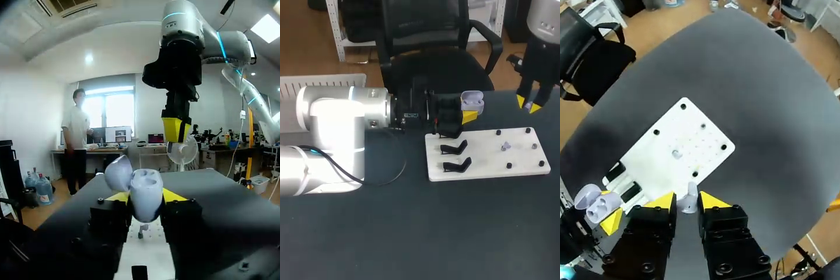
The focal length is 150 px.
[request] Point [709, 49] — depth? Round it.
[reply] 34 centimeters
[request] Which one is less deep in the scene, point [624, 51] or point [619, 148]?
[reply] point [619, 148]
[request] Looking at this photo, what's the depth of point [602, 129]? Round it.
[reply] 33 centimeters
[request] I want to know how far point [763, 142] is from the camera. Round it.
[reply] 31 centimeters
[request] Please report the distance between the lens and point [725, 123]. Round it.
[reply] 32 centimeters
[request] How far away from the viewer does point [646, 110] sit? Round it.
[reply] 33 centimeters
